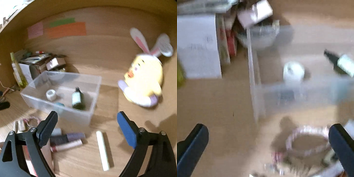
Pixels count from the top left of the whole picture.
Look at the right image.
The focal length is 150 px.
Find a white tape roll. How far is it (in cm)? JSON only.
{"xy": [293, 71], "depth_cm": 27.1}
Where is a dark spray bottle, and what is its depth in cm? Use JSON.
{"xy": [342, 65], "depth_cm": 27.0}
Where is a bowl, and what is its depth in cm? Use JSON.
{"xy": [261, 38], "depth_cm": 30.2}
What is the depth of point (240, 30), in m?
0.315
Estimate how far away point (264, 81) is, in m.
0.290
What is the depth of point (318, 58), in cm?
34.2
